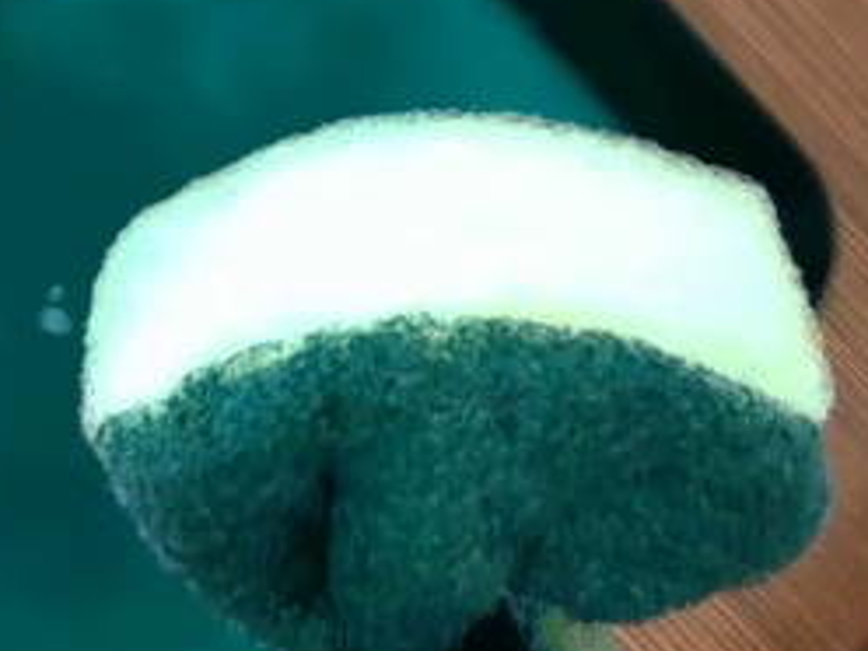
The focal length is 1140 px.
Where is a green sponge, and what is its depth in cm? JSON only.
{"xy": [456, 400], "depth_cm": 7.0}
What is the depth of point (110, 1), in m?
0.244
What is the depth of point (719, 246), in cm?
7.4
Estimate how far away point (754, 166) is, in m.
0.249
